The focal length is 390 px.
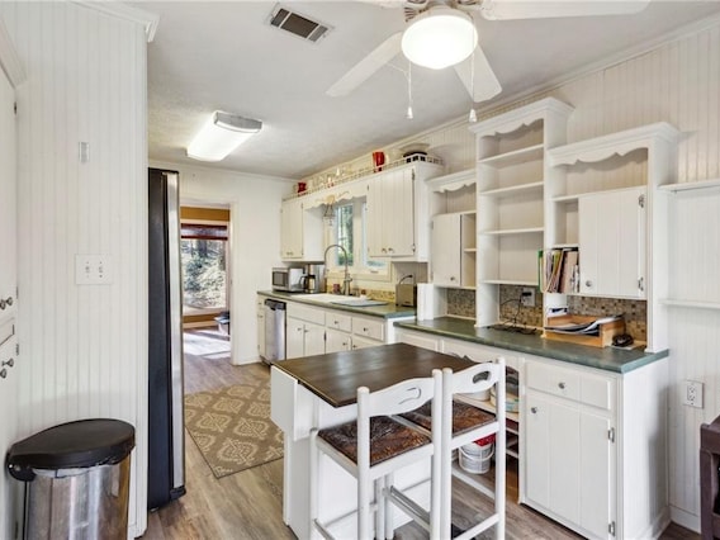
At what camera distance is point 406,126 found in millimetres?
3439

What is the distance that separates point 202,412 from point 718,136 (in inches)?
162

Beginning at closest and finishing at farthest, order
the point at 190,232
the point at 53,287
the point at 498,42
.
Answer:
the point at 53,287 → the point at 498,42 → the point at 190,232

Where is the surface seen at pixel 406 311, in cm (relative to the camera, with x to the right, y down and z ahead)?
(38, 34, 323)

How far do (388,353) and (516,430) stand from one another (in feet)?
3.50

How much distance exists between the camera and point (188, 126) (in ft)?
11.5

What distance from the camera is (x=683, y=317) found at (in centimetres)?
199

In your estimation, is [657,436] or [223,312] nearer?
[657,436]

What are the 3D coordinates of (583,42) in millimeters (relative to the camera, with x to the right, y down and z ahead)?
(1219, -1238, 2097)

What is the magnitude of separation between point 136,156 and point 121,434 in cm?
127

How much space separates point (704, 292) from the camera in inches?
75.4

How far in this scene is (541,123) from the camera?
260cm

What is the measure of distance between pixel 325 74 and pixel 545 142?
1443mm

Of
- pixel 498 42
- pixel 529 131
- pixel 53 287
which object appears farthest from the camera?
pixel 529 131

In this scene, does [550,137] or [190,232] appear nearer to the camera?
[550,137]

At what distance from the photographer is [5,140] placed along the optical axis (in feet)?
5.01

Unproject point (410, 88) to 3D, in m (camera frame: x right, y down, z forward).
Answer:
(0.32, -1.16, 2.50)

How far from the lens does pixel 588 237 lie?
215cm

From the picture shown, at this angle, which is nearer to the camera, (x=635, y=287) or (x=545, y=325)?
(x=635, y=287)

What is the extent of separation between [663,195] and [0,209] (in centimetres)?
289

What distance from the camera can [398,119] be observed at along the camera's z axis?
330 centimetres

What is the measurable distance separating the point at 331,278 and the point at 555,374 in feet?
11.2

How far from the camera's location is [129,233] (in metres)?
1.94
